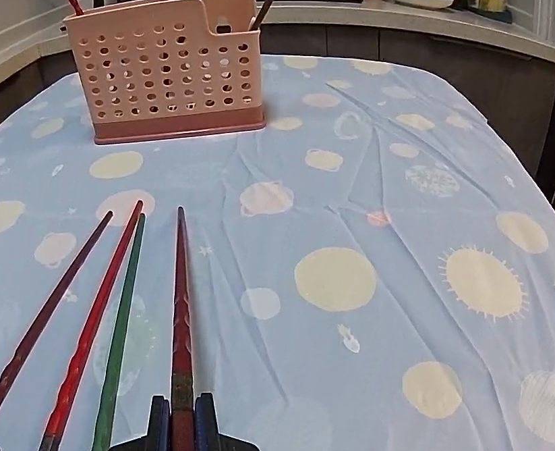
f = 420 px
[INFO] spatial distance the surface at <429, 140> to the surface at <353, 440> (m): 0.337
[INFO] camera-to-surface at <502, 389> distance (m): 0.193
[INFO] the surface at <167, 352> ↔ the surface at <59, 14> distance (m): 1.384
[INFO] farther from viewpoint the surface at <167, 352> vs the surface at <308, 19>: surface at <308, 19>
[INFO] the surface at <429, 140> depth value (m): 0.422
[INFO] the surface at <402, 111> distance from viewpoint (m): 0.481
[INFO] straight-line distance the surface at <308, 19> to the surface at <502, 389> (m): 0.835
